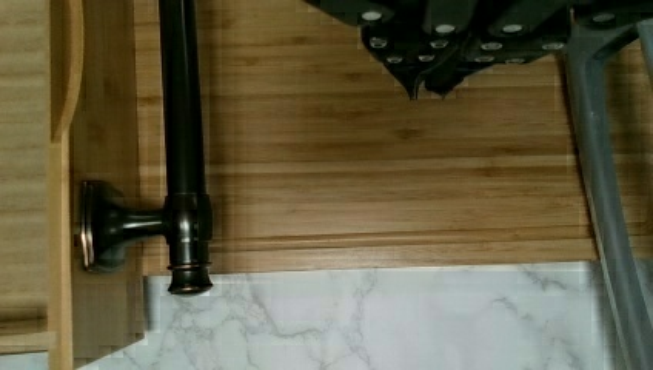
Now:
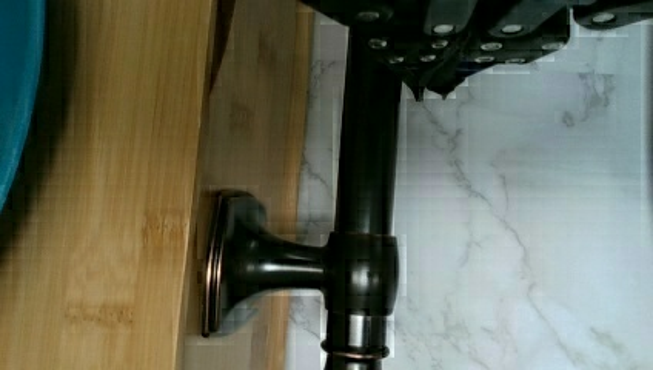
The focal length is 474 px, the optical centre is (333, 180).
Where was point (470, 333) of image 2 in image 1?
out of view
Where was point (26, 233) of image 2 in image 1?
out of view
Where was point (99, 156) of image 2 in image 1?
out of view
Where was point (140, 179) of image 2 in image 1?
out of view
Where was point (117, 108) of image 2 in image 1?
out of view
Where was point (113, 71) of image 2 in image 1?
out of view
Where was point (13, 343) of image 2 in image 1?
out of view
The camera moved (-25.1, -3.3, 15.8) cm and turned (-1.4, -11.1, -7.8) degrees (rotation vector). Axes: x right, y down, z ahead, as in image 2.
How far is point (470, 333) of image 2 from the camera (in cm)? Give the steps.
Match in image 1: out of view, so can't triangulate
Depth ≈ 23.1 cm
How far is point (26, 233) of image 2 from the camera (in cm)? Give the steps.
Match in image 1: out of view, so can't triangulate
Depth ≈ 13.9 cm
